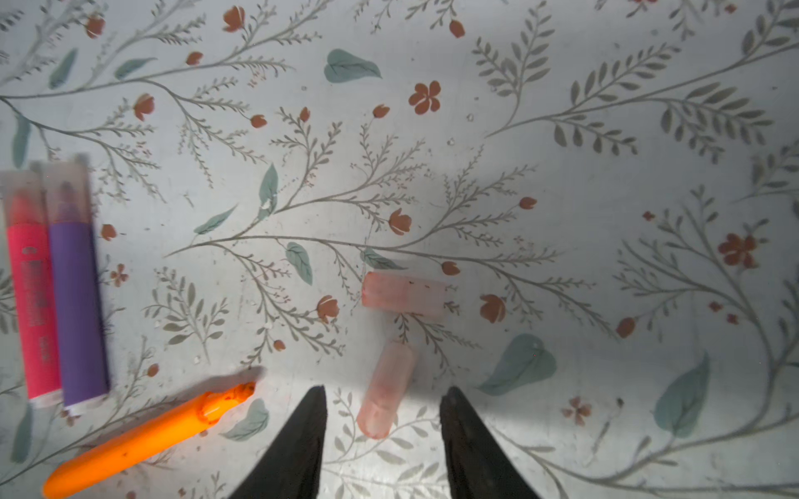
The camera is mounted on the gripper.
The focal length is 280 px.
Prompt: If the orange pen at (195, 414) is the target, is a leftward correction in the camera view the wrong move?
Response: no

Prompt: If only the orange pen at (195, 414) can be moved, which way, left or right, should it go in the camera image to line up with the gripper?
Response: right

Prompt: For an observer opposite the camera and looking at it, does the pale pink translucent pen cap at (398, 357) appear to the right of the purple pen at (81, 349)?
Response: no

